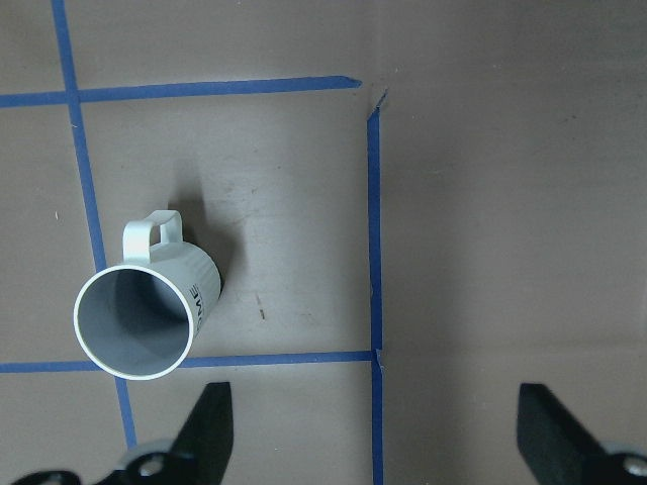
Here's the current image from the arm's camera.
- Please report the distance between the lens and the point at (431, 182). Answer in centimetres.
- About 39.2 cm.
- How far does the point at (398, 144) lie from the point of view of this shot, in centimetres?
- About 38.4 cm.
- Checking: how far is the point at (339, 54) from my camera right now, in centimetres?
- About 36.6 cm.
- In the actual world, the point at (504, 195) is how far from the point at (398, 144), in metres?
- About 0.099 m.
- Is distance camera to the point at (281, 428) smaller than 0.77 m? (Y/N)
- Y.
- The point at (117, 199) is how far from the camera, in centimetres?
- About 39.7 cm.
